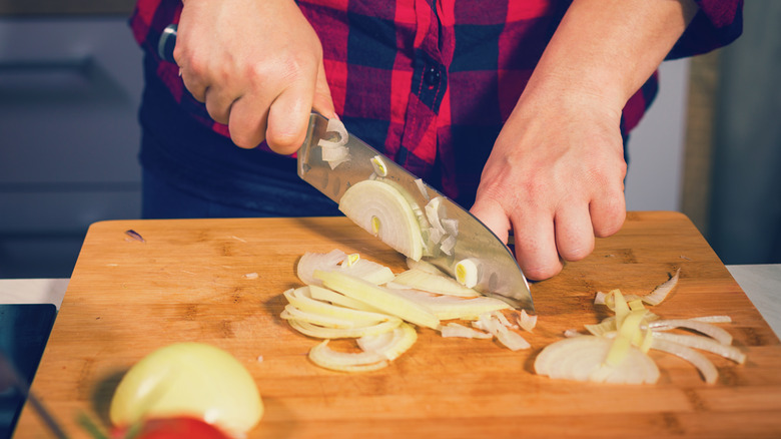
I'm wondering how far the surface at [111, 354] is from the chef's knife located at [417, 192]. Use m.
=> Close to 0.220 metres.
Say the depth of the chef's knife located at [417, 192]. Use m.
=> Estimated at 0.646 metres.
Is the surface at [446, 157] nearer to the camera than the surface at [111, 354], or the other way round?
=> The surface at [111, 354], it seems.
is the surface at [492, 265] further away than 0.4 metres from cam
=> yes
Where along the depth axis is the surface at [520, 137], counting from the camera? Use m.
=> It's about 0.644 metres away.
